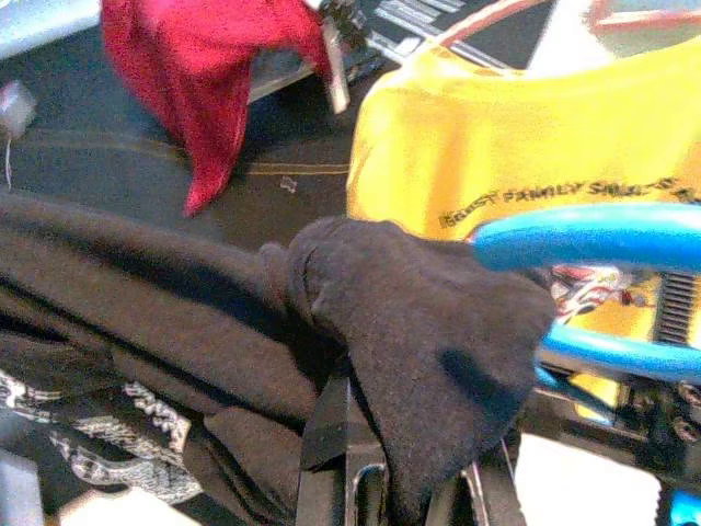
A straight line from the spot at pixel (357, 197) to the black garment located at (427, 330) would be 27.7 cm long.
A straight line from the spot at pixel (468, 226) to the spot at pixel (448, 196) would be 3.4 cm long.
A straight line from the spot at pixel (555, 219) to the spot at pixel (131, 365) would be 13.2 cm long.
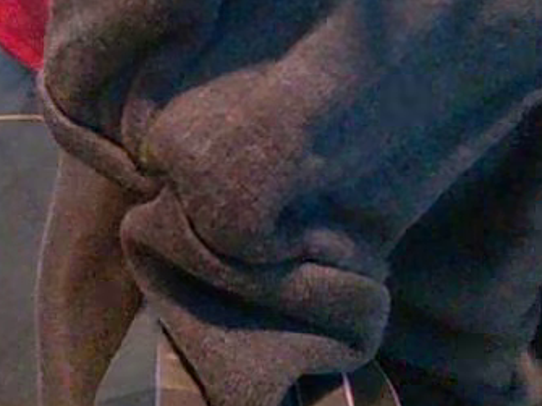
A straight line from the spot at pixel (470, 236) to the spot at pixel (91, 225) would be 5.3 cm long.
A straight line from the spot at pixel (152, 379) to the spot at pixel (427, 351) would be 4.1 cm long.
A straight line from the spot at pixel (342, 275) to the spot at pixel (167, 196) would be 2.0 cm long.
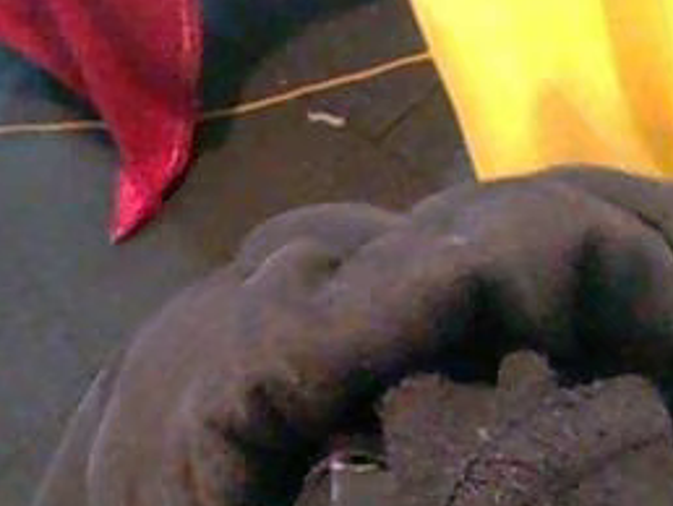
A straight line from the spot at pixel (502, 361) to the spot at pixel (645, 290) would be 1.8 cm long.
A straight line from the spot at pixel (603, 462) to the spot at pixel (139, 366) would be 5.6 cm long.
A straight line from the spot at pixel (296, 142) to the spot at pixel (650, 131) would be 80.1 cm long.
